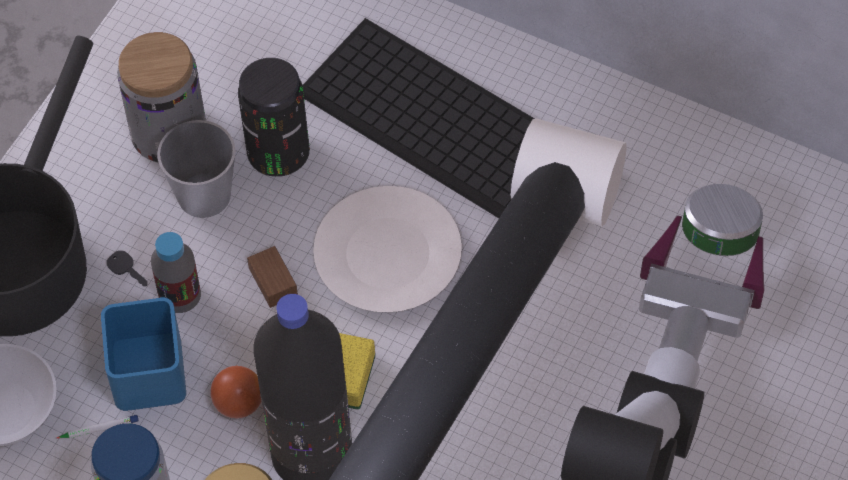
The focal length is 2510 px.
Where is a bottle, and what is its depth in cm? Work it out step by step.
Pixel: (175, 272)
Opposite edges: (154, 276), (195, 267)
Size in the image = sqrt((195 - 154)**2 + (276 - 267)**2) = 42 px
True size ~ 4.5 cm
Distance from the camera = focal length * true size / size in the image = 2510 * 4.5 / 42 = 268.9 cm
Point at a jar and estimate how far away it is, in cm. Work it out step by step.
Pixel: (273, 117)
Opposite edges: (242, 121), (305, 112)
Size in the image = sqrt((305 - 242)**2 + (121 - 112)**2) = 64 px
True size ~ 7.0 cm
Distance from the camera = focal length * true size / size in the image = 2510 * 7.0 / 64 = 274.5 cm
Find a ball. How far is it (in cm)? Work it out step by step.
Pixel: (236, 392)
Opposite edges: (235, 366), (235, 417)
Size in the image = 417 - 366 = 51 px
True size ~ 5.4 cm
Distance from the camera = focal length * true size / size in the image = 2510 * 5.4 / 51 = 265.8 cm
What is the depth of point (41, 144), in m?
2.789
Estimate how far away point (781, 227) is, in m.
2.826
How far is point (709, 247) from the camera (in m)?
2.708
